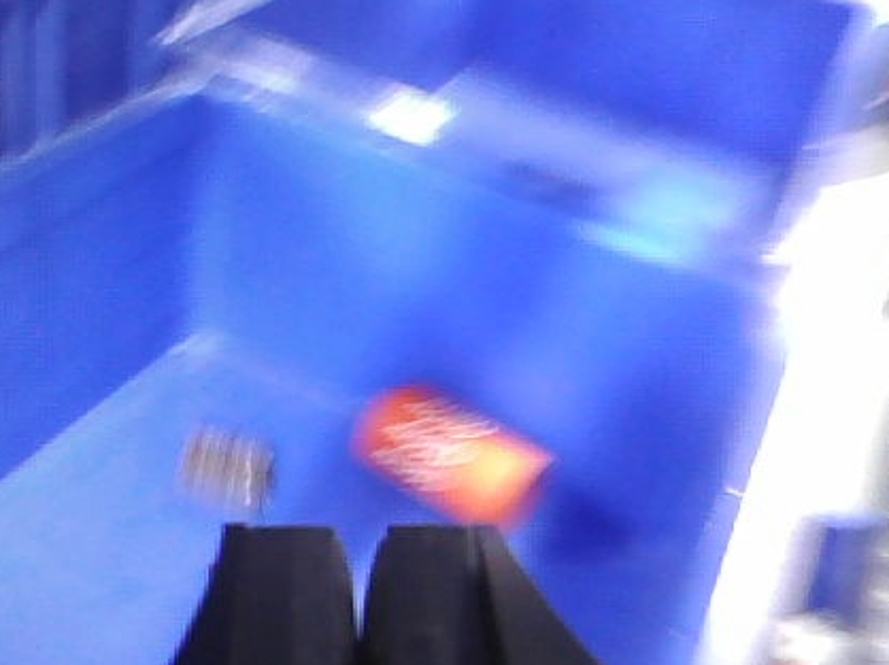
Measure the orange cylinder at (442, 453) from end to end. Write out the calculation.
Actual span: about 10.2 cm
Opposite edges: (363, 414), (532, 499)
Apparent span = sqrt((532 - 363)^2 + (499 - 414)^2) = 189 px
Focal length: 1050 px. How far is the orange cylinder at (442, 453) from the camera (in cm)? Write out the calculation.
Depth = focal length * actual span / apparent span = 1050 * 10.2 / 189 = 56.7 cm
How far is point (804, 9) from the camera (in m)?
0.801
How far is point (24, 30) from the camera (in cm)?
55.7
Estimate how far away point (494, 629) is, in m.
0.092
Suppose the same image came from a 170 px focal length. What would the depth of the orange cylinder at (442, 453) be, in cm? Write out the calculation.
Depth = focal length * actual span / apparent span = 170 * 10.2 / 189 = 9.2 cm
